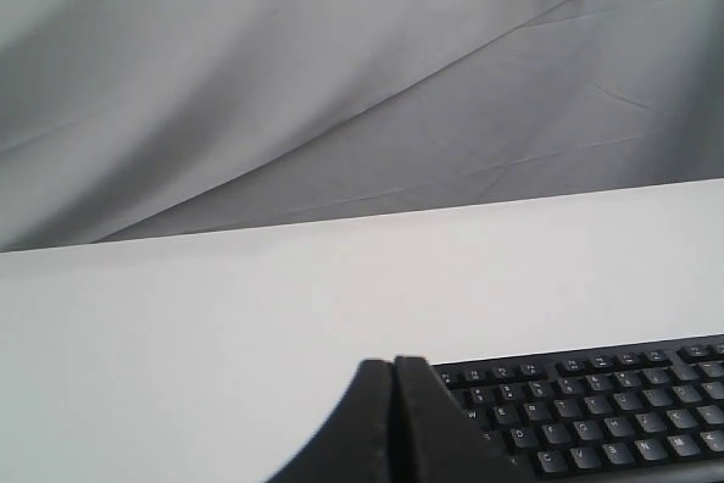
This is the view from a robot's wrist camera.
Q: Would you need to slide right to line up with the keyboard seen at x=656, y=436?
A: Yes.
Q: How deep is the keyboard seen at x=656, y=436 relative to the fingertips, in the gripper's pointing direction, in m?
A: The keyboard seen at x=656, y=436 is 0.183 meters ahead.
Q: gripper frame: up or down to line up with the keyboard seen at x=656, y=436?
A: Shift down.
